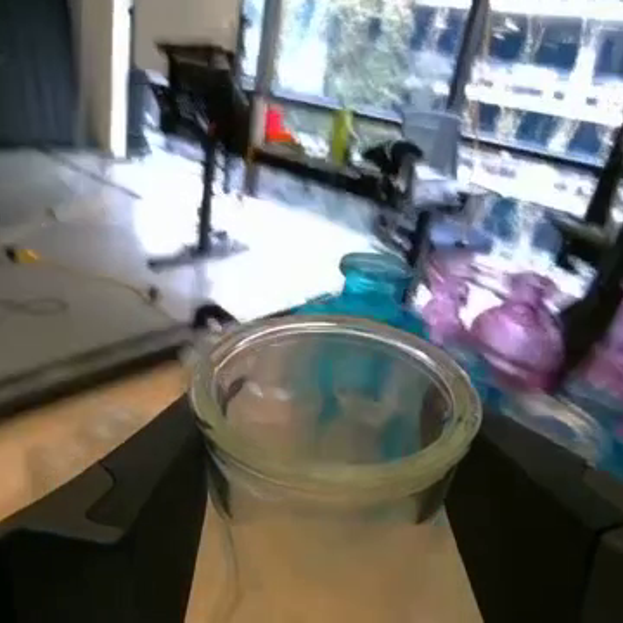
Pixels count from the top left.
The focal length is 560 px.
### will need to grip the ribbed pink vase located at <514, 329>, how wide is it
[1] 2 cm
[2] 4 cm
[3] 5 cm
3

